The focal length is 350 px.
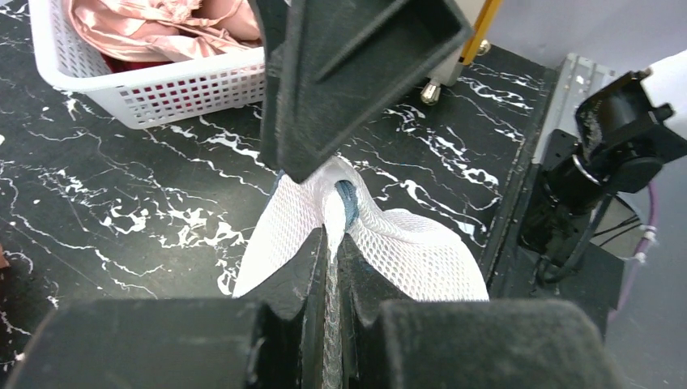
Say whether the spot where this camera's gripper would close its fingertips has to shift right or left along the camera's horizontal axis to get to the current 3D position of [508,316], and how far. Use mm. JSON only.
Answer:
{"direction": "right", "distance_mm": 18}

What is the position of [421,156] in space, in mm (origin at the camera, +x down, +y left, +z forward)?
(-51, -103, 428)

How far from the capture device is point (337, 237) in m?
0.13

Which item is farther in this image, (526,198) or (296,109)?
(526,198)

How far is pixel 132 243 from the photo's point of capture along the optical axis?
0.33 m

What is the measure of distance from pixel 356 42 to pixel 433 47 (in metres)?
0.03

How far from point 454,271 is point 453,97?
0.36 metres

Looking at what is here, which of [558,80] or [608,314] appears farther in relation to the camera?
[558,80]

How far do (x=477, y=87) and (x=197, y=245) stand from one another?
43.1cm

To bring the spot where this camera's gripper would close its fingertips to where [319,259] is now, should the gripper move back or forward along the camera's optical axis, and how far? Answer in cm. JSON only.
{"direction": "back", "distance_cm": 3.6}

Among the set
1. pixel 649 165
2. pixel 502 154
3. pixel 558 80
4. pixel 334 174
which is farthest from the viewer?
pixel 558 80

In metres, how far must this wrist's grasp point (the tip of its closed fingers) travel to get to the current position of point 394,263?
0.03

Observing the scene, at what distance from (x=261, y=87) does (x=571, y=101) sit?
0.45m

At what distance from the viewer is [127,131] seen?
0.39 m

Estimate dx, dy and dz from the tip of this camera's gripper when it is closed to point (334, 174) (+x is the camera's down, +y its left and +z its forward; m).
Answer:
(-0.029, -0.001, 0.006)

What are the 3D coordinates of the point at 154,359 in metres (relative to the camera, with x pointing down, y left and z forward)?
(0.014, 0.016, 0.030)

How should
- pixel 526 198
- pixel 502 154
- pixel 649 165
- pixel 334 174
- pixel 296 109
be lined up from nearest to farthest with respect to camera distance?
1. pixel 296 109
2. pixel 334 174
3. pixel 649 165
4. pixel 526 198
5. pixel 502 154

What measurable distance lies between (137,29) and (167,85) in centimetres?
14.5

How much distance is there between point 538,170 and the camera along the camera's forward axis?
435 millimetres

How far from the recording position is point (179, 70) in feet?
1.01

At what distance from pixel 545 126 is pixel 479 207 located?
0.19 meters

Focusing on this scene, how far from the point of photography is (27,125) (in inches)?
15.03

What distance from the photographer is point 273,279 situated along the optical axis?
9.3 centimetres

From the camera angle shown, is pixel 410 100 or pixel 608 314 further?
pixel 410 100

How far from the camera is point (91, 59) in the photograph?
37.7cm

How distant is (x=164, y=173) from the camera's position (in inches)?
14.66

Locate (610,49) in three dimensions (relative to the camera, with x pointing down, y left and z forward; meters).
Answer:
(-0.234, -0.433, 0.547)
